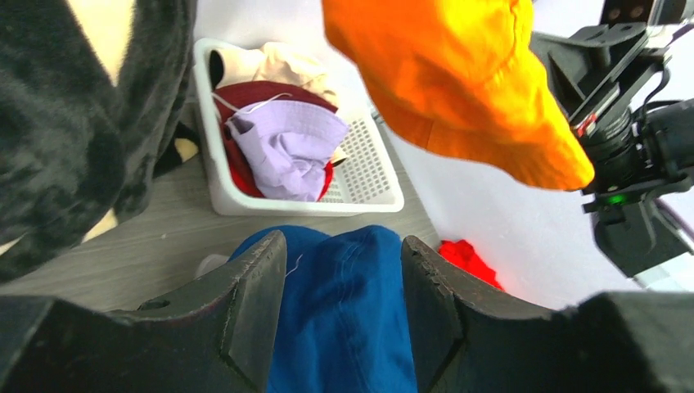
Input: With a dark bar growing down from the image's top, would the lilac hat at (286,143) stay uncovered longer than the blue hat at (352,319)?
Output: no
Input: Would the lilac hat at (286,143) need a longer hook than the blue hat at (352,319) to pull it in to the camera?
Output: yes
Input: Pulled directly away from the camera, would the blue hat at (352,319) lead the way ahead of the lilac hat at (286,143)?
Output: no
